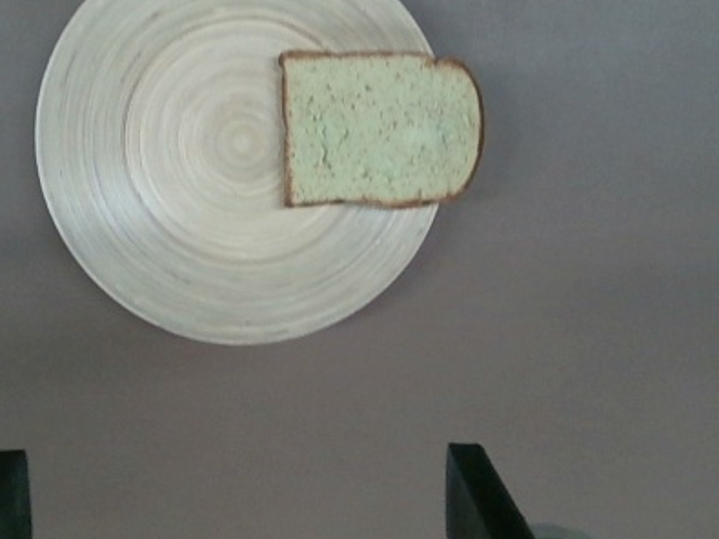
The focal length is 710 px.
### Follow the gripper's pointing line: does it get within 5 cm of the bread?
no

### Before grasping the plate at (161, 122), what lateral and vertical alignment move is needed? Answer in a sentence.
I'd say 8.6 cm left and 8.3 cm up.

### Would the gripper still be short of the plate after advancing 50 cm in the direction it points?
no

